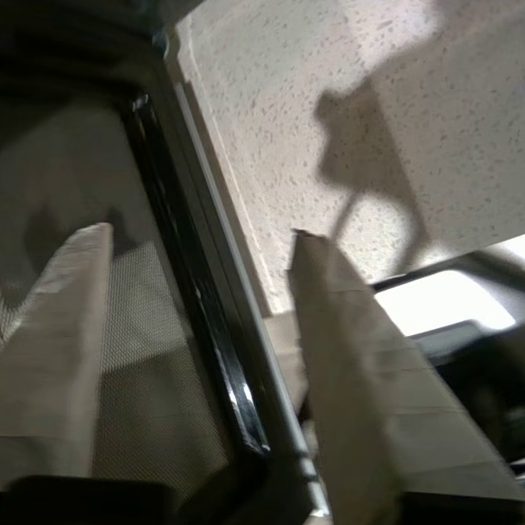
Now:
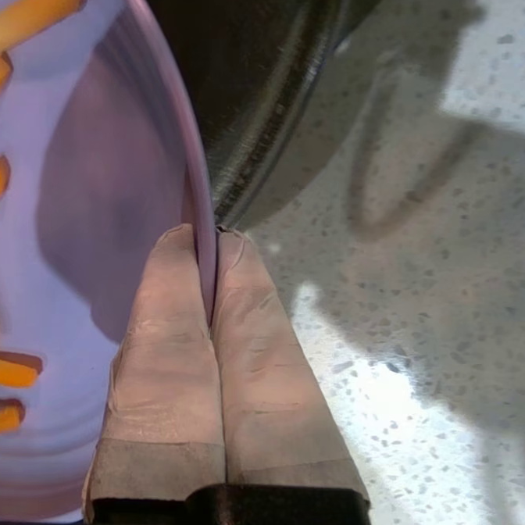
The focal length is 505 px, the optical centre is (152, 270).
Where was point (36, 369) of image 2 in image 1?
out of view
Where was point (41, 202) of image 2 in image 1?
out of view
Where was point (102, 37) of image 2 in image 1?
out of view
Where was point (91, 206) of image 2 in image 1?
out of view
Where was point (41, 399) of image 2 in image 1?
out of view
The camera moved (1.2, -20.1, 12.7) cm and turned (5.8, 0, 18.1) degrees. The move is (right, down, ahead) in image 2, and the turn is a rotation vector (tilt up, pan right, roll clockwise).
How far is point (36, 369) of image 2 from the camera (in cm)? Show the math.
Match in image 1: out of view, so can't triangulate
Estimated depth ≈ 19.6 cm
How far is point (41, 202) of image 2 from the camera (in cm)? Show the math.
Match in image 1: out of view, so can't triangulate
Estimated depth ≈ 18.0 cm
